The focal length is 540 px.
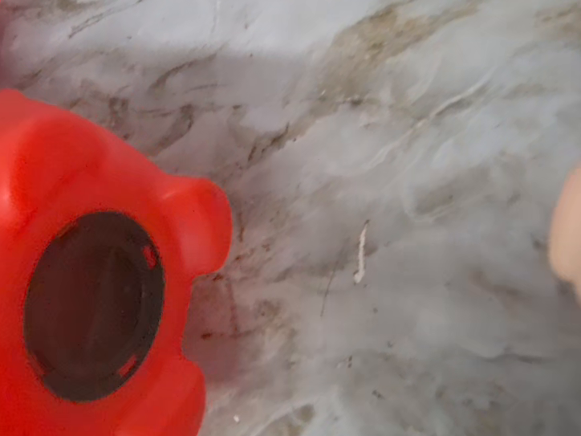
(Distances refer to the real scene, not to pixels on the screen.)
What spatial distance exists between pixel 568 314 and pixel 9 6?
0.284m

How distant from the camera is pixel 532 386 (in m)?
0.152

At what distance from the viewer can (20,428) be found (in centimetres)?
10.9

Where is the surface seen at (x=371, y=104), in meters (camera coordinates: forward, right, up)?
(0.190, 0.027, 0.037)

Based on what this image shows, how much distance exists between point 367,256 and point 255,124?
6.5 centimetres

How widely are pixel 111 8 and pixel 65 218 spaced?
0.549 feet

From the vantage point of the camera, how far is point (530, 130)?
169 millimetres

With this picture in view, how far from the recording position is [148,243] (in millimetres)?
129

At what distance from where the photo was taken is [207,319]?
189mm

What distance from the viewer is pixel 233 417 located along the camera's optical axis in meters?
0.177

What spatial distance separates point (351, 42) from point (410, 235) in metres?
0.071

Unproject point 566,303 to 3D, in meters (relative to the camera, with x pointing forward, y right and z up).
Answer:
(0.154, 0.076, -0.022)

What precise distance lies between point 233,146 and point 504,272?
0.102 meters

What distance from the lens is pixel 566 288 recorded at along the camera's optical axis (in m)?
0.155

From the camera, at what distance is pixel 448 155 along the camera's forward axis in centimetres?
17.6

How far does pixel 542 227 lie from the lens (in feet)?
0.529

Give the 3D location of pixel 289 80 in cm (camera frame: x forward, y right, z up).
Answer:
(20.4, -0.1, 4.8)
